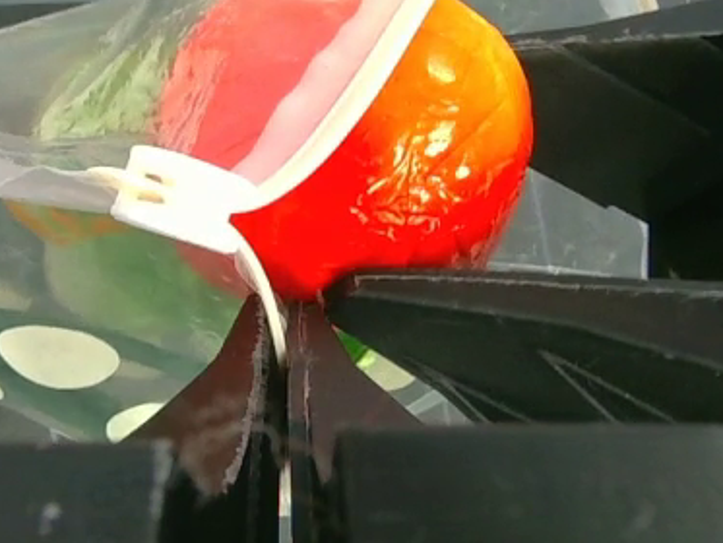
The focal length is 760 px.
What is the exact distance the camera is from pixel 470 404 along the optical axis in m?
0.14

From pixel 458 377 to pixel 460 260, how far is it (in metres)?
0.02

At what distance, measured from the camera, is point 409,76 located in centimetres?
12.9

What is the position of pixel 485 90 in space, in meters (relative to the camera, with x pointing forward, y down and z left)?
(0.133, -0.032, -0.022)

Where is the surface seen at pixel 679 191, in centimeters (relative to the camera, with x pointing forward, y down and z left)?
(19.0, -2.0, -7.7)

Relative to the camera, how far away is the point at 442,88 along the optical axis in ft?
0.43

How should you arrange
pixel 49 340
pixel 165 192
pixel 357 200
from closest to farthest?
1. pixel 165 192
2. pixel 357 200
3. pixel 49 340

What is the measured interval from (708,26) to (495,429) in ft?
0.48

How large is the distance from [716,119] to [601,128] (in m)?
0.02

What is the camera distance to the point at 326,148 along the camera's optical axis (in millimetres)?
108

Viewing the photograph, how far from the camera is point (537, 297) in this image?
123 millimetres

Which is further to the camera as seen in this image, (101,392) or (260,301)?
(101,392)

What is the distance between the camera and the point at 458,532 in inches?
1.29

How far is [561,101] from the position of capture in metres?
0.17

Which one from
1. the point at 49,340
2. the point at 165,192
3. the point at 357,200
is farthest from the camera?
the point at 49,340

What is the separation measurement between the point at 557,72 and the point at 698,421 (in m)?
0.08

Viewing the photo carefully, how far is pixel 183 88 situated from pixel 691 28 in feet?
0.34

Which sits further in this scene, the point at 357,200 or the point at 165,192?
the point at 357,200

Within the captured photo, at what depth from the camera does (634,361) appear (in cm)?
11.7

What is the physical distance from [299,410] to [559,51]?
0.353 ft

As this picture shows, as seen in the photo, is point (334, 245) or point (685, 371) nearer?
point (685, 371)

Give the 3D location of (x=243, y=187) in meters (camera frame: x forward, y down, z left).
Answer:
(0.105, -0.012, 0.016)

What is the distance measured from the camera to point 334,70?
4.61 inches
